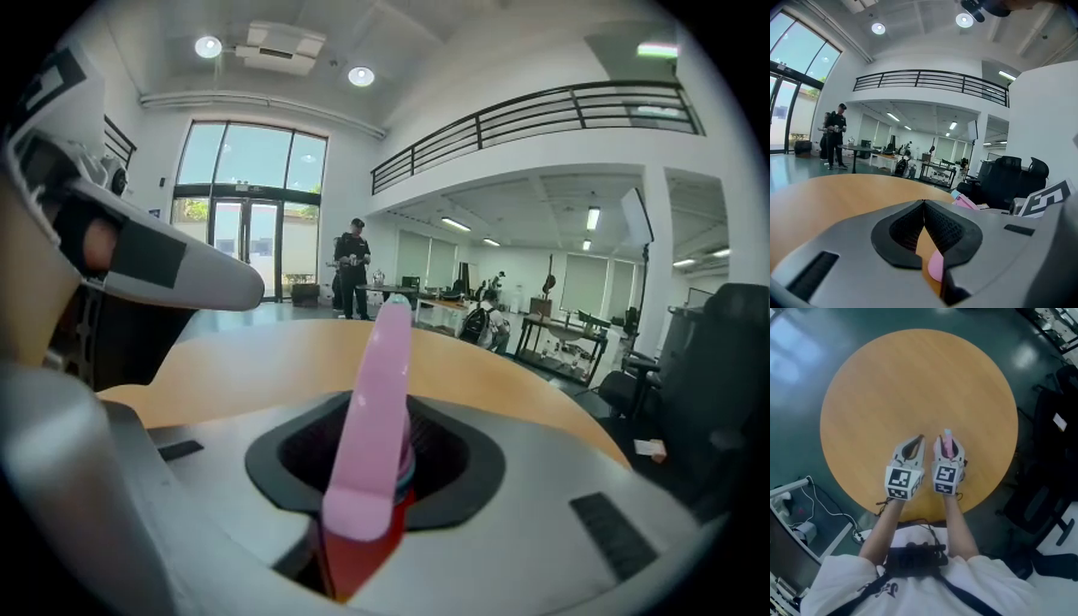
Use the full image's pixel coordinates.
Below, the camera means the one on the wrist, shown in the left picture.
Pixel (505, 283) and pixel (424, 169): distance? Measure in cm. 438.1cm
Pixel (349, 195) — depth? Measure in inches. 137.9in
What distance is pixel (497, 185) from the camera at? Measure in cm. 201.1cm
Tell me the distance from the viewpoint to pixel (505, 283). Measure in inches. 200.6in
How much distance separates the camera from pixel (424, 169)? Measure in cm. 253.3cm
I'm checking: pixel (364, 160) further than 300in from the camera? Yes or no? no
